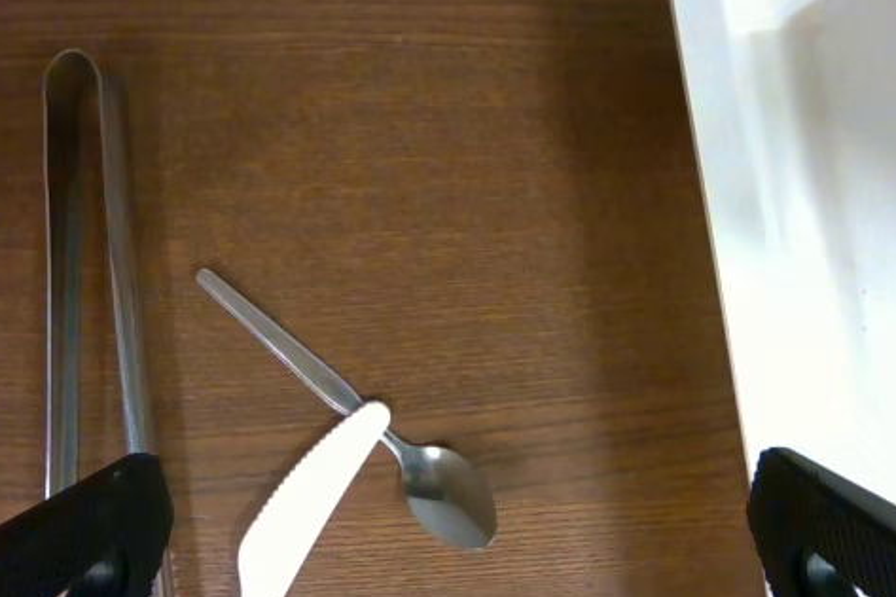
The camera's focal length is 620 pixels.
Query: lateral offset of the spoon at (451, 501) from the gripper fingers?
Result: Left by 0.004 metres.
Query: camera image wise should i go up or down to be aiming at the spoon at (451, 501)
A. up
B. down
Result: B
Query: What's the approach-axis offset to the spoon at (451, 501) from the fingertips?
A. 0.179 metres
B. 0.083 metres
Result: B
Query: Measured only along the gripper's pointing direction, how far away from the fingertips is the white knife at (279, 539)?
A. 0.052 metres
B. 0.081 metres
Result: B
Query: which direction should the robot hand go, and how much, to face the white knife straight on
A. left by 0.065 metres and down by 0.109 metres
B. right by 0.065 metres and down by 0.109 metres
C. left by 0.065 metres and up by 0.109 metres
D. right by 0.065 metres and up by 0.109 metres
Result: A
